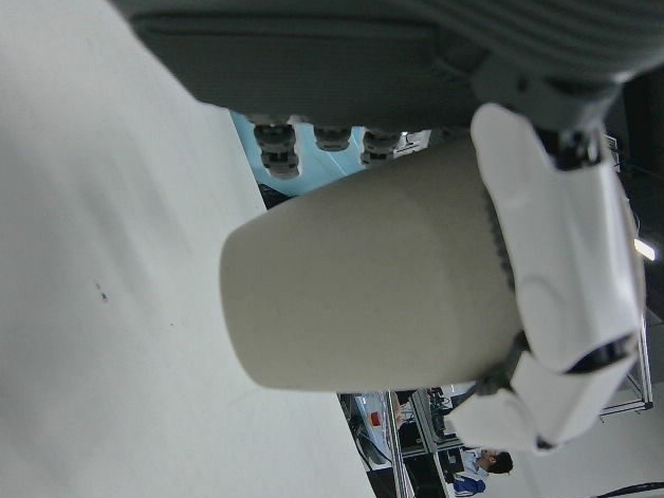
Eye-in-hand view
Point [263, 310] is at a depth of 0.126 m.
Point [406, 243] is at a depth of 0.109 m.
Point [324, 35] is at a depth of 0.073 m.
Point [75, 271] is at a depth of 0.231 m.
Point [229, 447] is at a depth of 0.329 m.
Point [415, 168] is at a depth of 0.118 m.
